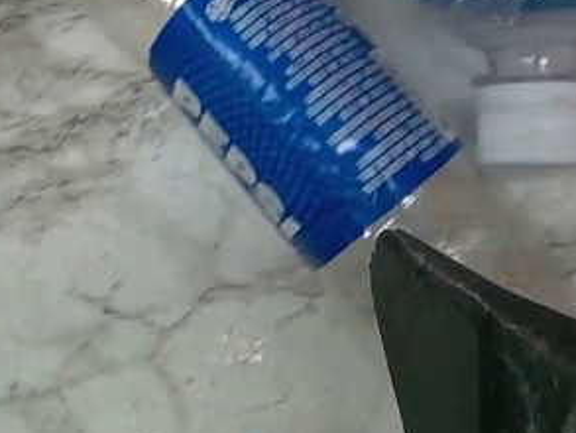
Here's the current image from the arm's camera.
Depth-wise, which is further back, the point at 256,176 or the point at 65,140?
The point at 65,140.
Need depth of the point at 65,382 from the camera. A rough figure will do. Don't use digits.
Two hundred eighty-two millimetres.
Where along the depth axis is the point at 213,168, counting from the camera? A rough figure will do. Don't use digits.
Two hundred sixty-five millimetres.
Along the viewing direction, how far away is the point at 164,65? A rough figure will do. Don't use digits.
Two hundred ten millimetres.
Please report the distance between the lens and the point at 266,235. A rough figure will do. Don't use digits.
Two hundred sixty-three millimetres.
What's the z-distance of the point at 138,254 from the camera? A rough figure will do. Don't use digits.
Two hundred seventy-three millimetres.
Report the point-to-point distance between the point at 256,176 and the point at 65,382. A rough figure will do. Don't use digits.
One hundred twenty-nine millimetres.
